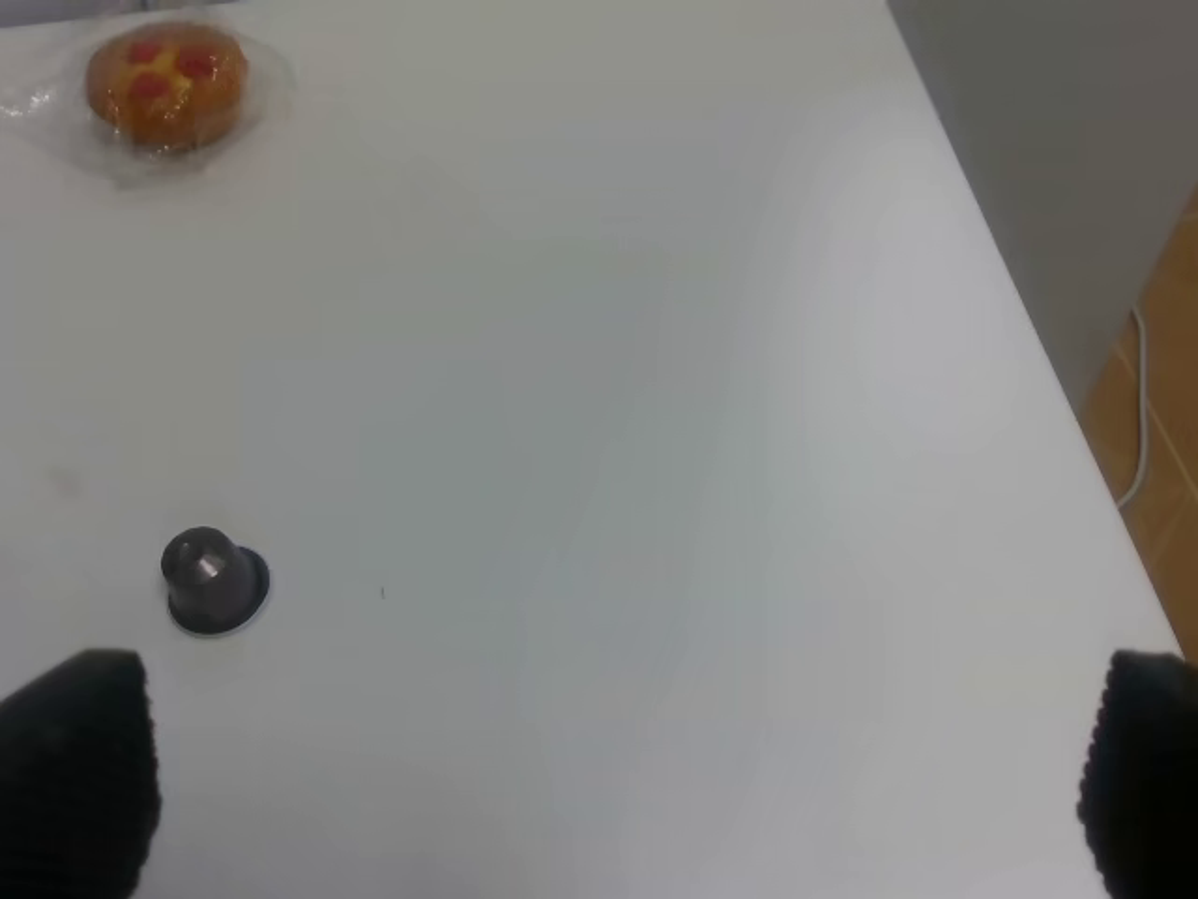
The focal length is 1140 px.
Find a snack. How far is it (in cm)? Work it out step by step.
Position in the image: (169, 79)
Edges: (87, 88), (244, 88)
Size in the image = 244 − 87 = 157 px
Actual size ≈ 7.0 cm
Distance = focal length × actual size / size in the image = 1140 × 7.0 / 157 = 50.8 cm
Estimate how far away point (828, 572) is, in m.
0.414
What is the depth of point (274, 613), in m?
0.408
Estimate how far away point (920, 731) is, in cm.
37.9
